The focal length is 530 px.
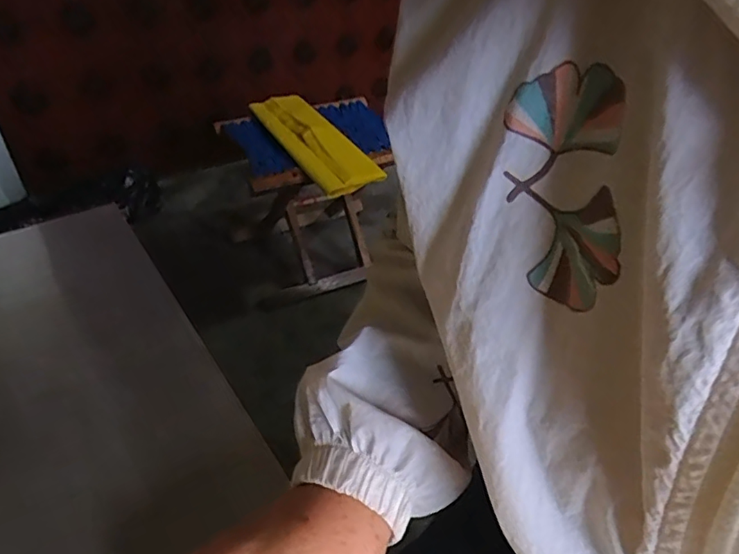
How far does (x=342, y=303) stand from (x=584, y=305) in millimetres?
860

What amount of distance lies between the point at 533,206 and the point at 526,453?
95 mm

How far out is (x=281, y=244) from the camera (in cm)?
111.3

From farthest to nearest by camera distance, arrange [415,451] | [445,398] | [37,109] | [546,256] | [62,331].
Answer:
[37,109] → [62,331] → [445,398] → [415,451] → [546,256]

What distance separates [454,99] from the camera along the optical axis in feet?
0.605

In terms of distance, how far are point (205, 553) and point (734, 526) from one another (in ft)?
0.684

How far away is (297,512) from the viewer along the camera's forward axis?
0.244m

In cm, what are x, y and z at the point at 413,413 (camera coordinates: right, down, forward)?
(2.3, 7.2, 27.7)

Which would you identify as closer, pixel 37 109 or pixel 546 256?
pixel 546 256

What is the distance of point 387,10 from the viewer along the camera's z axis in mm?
1333

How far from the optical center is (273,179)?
828mm

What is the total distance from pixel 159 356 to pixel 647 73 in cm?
34.9

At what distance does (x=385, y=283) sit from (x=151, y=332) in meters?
0.195

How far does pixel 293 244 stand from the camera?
3.725 ft

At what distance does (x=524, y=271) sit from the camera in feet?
0.620

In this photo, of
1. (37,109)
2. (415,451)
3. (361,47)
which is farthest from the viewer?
(361,47)

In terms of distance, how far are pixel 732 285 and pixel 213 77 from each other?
1069mm

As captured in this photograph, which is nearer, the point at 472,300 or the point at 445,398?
the point at 472,300

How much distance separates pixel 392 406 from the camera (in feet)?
0.907

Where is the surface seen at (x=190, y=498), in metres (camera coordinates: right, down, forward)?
(-0.102, 0.127, 0.302)

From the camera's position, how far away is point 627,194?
156 millimetres

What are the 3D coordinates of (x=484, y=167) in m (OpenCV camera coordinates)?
(0.041, -0.040, 0.191)
